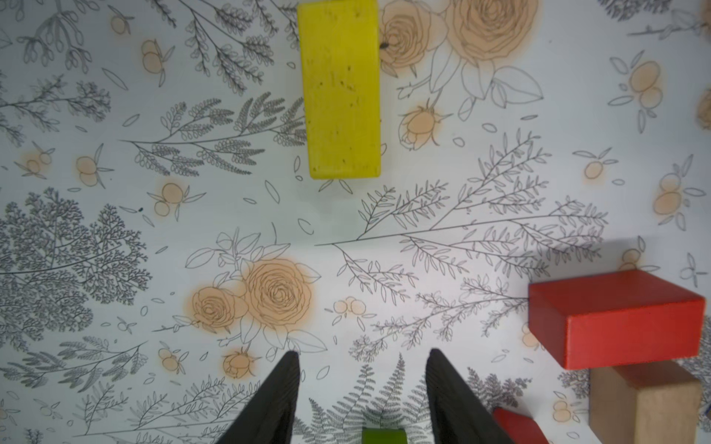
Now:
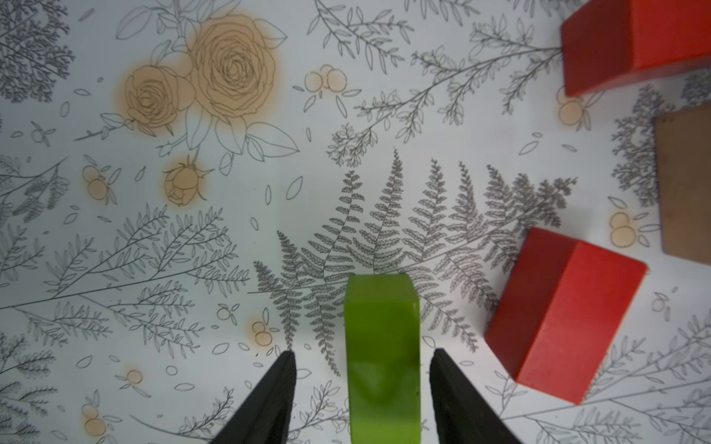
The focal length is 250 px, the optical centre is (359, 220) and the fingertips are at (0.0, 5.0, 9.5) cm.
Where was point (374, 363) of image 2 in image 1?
out of view
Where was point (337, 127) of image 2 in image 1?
[357, 337]
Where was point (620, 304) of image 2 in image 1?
out of view
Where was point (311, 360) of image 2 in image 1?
out of view
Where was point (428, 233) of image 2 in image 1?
[421, 406]
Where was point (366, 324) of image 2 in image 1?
out of view
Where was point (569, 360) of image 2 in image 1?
out of view
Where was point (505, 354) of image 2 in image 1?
out of view
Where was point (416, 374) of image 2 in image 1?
out of view
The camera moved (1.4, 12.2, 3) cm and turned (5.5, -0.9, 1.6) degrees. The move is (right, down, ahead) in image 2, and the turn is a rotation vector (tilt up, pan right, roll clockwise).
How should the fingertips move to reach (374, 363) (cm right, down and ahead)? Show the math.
Match in image 1: out of view, so can't triangulate
Depth ≈ 9.5 cm
Right of the camera ≈ 0.6 cm
Down from the camera ≈ 5.1 cm
Offset = (right, down, depth) - fingertips = (0.6, 5.1, 9.5) - (0.0, 5.0, 9.5) = (0.6, 0.1, 0.0) cm
Between the fingers? yes
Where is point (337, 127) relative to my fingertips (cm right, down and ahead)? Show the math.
Match in image 1: (357, 337)
Lens distortion: small
Without the rotation = (357, 337) rotated by (-5.5, 0.9, -1.6) degrees = (365, 368)
Parallax in y = 368 - 127 = 241 px
Pixels from centre = 368 - 220 = 148 px
Depth = (focal length * move down - pixels from centre * move ahead) / parallax = (250 * 12.2 - 148 * 3) / 241 = (3050 - 444) / 241 = 2606 / 241 = 10.8 cm
Right of the camera ≈ -0.9 cm
Down from the camera ≈ -3.7 cm
Offset = (right, down, depth) - fingertips = (-0.9, -3.7, 10.8) - (0.0, 5.0, 9.5) = (-0.9, -8.7, 1.3) cm
Between the fingers? no
